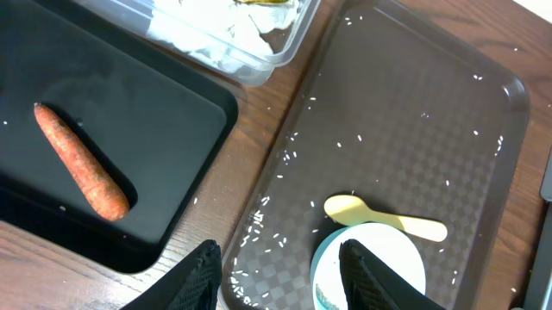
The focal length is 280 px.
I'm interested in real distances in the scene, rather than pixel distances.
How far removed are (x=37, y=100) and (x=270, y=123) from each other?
8.99 inches

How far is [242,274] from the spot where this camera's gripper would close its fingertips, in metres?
0.22

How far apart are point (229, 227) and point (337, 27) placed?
0.27 meters

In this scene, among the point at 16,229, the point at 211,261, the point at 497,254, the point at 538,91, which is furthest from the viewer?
the point at 538,91

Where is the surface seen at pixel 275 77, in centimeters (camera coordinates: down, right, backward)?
(-9.0, -0.3, -32.0)

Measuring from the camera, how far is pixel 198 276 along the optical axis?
7.3 centimetres

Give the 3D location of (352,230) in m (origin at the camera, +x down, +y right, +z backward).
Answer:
(0.078, 0.077, -0.291)

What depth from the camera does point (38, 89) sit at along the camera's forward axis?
10.50 inches

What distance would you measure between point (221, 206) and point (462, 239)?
0.993 ft

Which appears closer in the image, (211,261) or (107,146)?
(211,261)

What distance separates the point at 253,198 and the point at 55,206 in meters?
0.19

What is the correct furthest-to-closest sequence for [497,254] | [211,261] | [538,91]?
[538,91]
[497,254]
[211,261]

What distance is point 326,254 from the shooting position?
297mm

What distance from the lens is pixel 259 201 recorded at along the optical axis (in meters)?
0.30

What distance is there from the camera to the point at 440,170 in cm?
35.2

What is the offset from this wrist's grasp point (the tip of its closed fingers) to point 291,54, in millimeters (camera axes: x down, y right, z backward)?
(-113, 11, -125)

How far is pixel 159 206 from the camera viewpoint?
280mm

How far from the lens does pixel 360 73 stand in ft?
1.12

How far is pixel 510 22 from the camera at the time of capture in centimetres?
40.3

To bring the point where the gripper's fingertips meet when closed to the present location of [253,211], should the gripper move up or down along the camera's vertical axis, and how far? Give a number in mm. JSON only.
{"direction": "down", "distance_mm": 26}

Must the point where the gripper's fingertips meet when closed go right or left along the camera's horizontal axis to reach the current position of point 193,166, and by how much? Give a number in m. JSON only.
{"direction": "left", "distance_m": 0.087}

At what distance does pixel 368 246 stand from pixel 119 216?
25.2 cm

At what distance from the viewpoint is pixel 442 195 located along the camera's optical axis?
35.0 cm

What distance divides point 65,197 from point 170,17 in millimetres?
195

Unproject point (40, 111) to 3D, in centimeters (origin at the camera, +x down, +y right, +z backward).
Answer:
(-4.1, -21.8, -25.4)

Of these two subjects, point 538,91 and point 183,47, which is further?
point 538,91

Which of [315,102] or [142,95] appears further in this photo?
[315,102]
